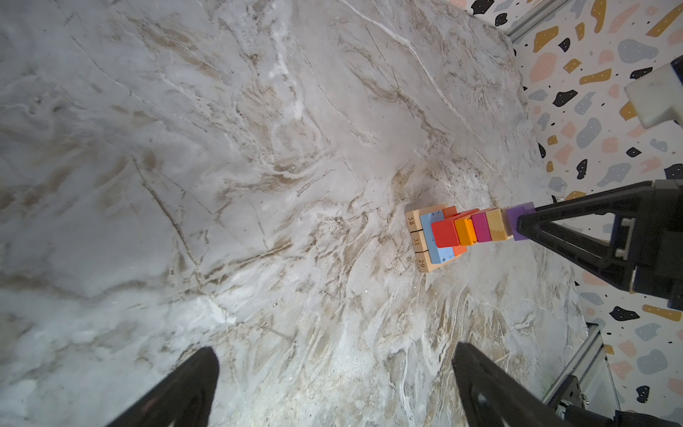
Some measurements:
- For my depth test, please say which of the purple cube seen at (x=512, y=219) and the surface at (x=530, y=246) is the farther object.
- The surface at (x=530, y=246), I'd say.
- Quick check: how far is the purple cube seen at (x=512, y=219) from the surface at (x=135, y=74)?
- I get 350mm.
- Pick the farther one: the surface at (x=135, y=74) or the surface at (x=468, y=114).
- The surface at (x=468, y=114), by depth.
